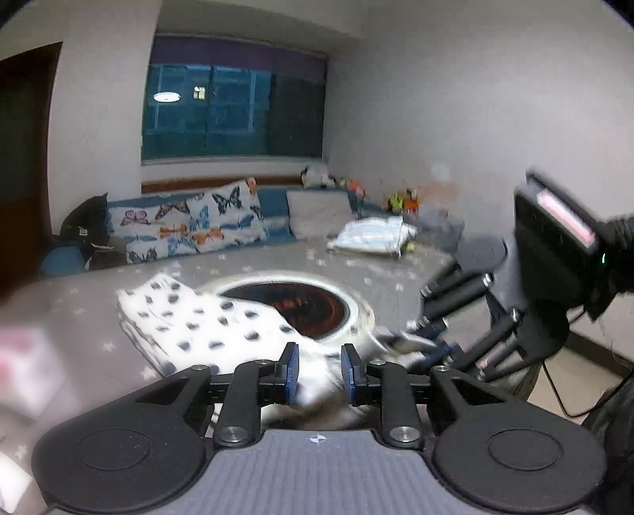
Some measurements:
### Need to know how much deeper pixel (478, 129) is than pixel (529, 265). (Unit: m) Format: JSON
{"value_m": 1.542}

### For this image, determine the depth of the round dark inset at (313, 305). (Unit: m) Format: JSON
{"value_m": 0.509}

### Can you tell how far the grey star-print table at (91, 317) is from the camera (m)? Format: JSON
{"value_m": 0.390}

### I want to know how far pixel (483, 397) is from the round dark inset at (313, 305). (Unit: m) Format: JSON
{"value_m": 0.436}

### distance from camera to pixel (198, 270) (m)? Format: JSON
{"value_m": 0.623}

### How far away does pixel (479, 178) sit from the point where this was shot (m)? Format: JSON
{"value_m": 1.844}

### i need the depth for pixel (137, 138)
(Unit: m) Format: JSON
{"value_m": 1.682}

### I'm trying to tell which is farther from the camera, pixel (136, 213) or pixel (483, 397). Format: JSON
{"value": "pixel (136, 213)"}

